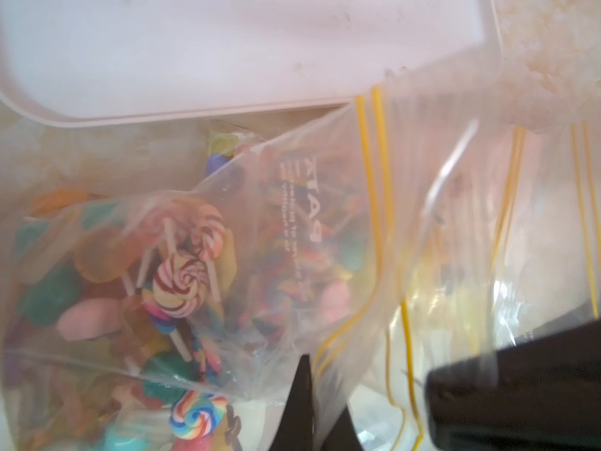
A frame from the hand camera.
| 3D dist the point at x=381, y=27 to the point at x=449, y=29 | 76 millimeters |
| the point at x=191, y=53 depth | 168 millimeters |
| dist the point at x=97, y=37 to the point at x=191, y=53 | 52 millimeters |
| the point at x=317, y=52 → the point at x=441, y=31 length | 130 millimeters |
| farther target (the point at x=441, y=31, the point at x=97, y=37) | the point at x=441, y=31 |
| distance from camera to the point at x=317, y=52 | 191 millimeters |
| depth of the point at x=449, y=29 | 227 millimeters |
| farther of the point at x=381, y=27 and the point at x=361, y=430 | the point at x=381, y=27 |
